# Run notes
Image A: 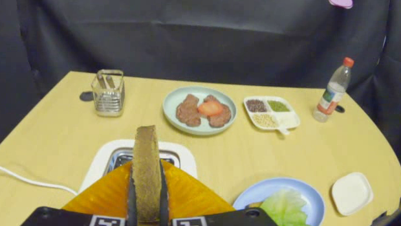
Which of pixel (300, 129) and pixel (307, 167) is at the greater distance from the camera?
pixel (300, 129)
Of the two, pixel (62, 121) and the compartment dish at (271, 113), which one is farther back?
the compartment dish at (271, 113)
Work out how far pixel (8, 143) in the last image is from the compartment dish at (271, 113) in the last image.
around 71.4 cm
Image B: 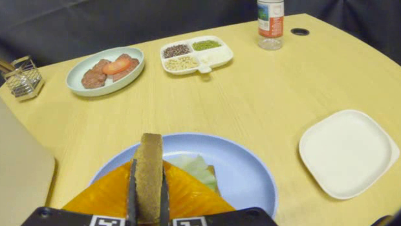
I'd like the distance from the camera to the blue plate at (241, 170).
around 23.2 cm
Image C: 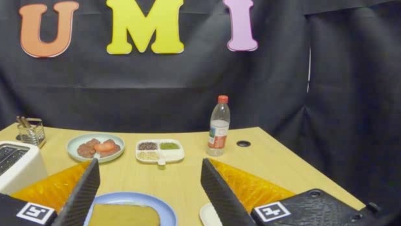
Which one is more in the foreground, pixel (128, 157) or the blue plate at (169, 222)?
the blue plate at (169, 222)
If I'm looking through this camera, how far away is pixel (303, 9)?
around 95.6 cm
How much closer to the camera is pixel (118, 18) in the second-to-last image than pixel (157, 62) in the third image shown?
28.2 cm
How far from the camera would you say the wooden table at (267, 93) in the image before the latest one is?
around 35.5 cm
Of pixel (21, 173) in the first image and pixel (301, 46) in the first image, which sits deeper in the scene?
pixel (301, 46) in the first image
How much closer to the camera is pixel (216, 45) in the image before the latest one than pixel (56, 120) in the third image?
33.4 cm
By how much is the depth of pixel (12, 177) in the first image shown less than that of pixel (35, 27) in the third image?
39.6 cm
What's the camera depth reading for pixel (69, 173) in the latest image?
around 11.1 cm
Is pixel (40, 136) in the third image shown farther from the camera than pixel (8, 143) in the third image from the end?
yes
